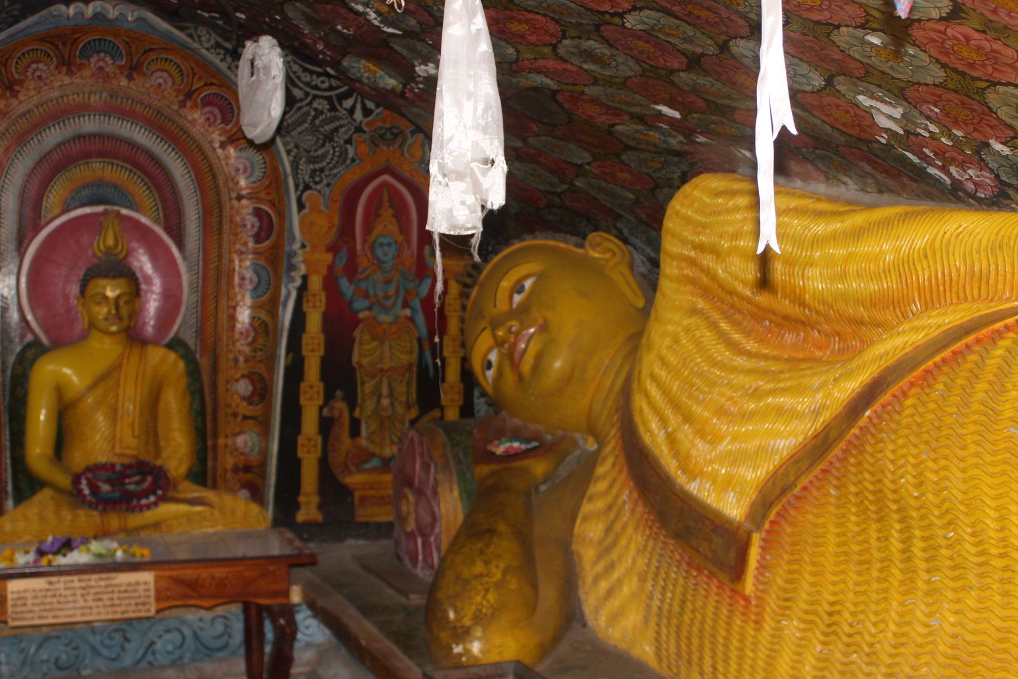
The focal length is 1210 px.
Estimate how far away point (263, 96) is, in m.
4.16
